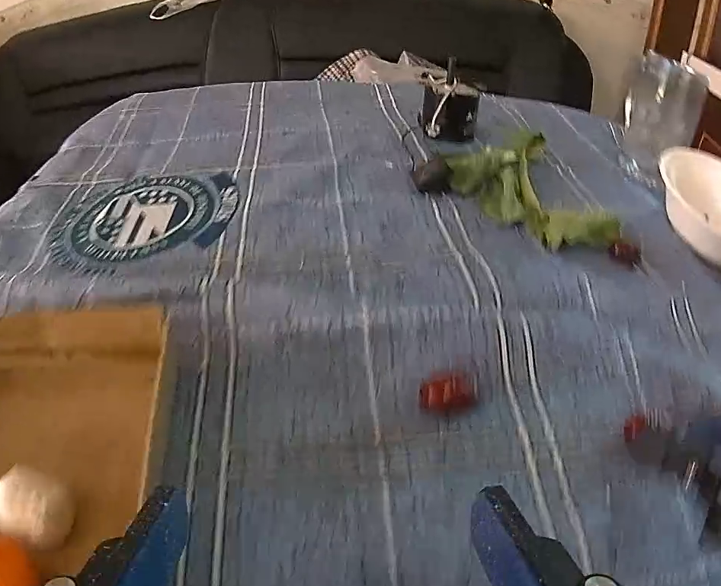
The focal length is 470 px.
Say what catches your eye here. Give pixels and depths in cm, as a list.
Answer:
- black leather sofa (286, 44): 110.3 cm
- tray (27, 341): 20.4 cm

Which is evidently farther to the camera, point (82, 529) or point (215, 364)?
point (215, 364)

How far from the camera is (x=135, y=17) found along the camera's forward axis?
105.8 cm

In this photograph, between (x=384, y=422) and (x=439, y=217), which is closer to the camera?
(x=384, y=422)

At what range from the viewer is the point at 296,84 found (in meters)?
0.569

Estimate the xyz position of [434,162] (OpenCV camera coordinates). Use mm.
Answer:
(60, -107, 368)

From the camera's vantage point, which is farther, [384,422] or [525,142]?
[525,142]

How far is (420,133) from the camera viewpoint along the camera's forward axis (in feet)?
1.521

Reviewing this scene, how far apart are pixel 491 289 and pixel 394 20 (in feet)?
3.611

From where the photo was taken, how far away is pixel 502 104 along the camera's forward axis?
555mm

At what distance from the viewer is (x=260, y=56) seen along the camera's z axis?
1.108 m

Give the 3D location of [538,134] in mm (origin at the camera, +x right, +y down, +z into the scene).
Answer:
(183, -168, 442)

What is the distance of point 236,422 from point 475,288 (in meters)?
0.159

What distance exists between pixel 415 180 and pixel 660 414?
0.249 metres

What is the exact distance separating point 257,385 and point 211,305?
5.2 centimetres

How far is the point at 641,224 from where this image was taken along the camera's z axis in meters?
0.371

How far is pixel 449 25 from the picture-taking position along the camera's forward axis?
1110mm

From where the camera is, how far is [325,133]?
17.85 inches
